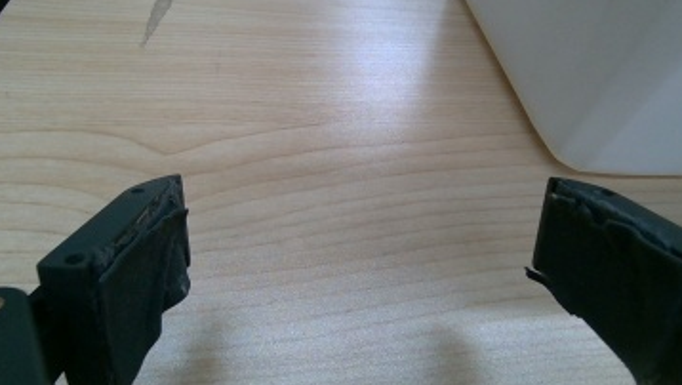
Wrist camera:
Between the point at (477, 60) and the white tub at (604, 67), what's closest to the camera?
the white tub at (604, 67)
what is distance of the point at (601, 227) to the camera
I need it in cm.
7.8 cm
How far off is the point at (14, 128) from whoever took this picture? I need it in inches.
5.7 in
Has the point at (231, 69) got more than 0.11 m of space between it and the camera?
yep
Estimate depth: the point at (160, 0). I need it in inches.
8.1 in
